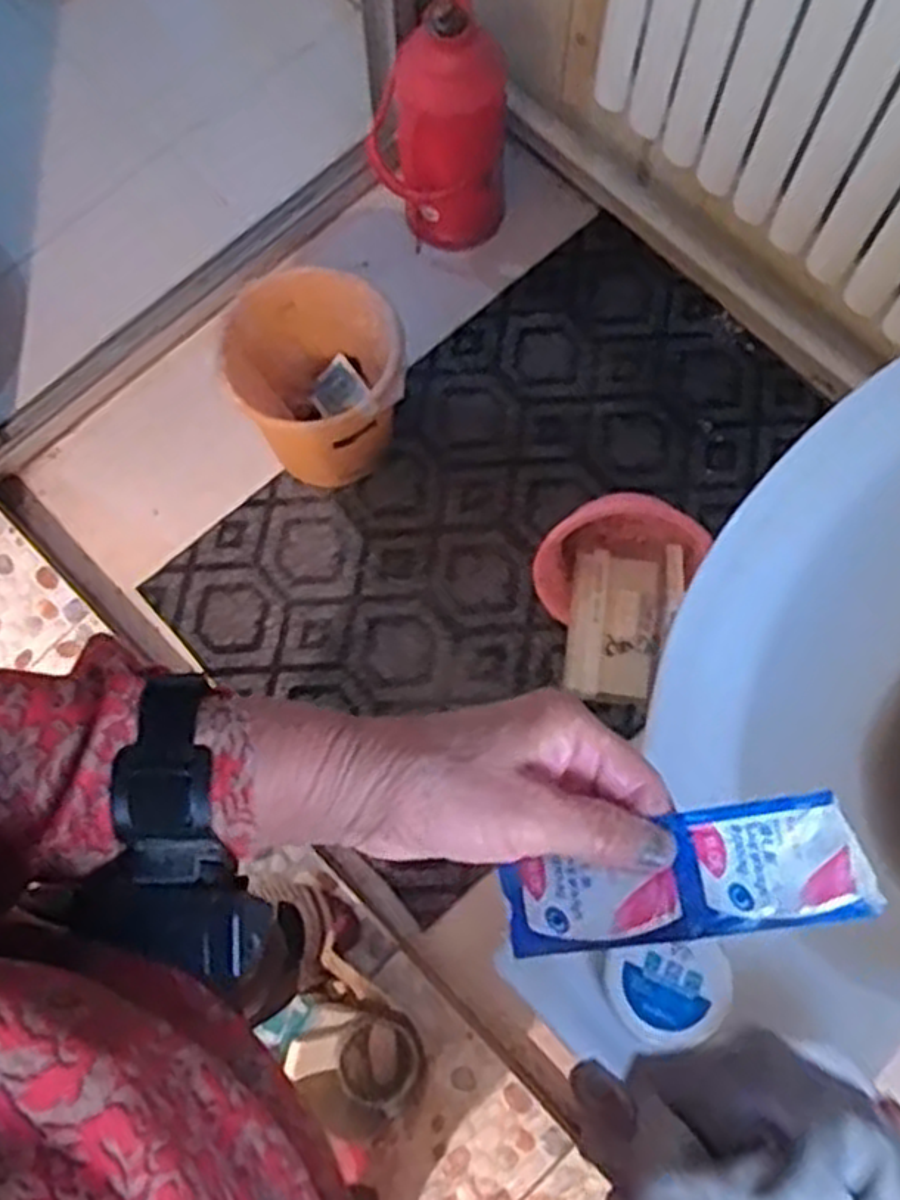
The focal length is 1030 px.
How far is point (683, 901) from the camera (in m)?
0.386
